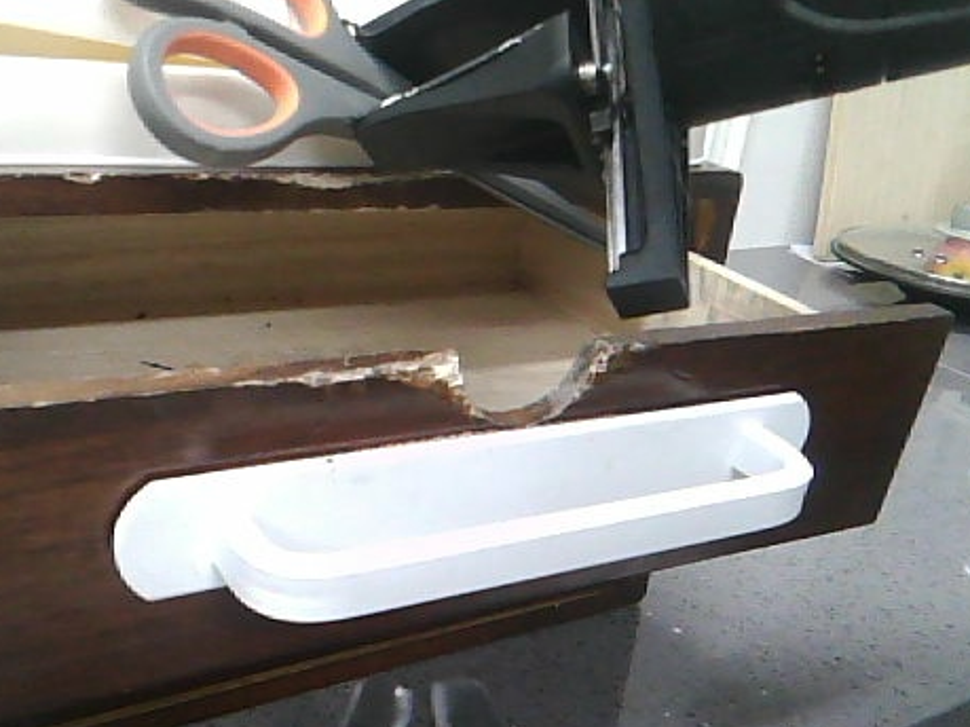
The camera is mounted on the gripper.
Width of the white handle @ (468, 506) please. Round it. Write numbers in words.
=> Four centimetres
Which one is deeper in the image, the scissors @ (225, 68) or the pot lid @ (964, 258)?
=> The pot lid
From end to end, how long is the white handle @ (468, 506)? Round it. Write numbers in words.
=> Eighteen centimetres
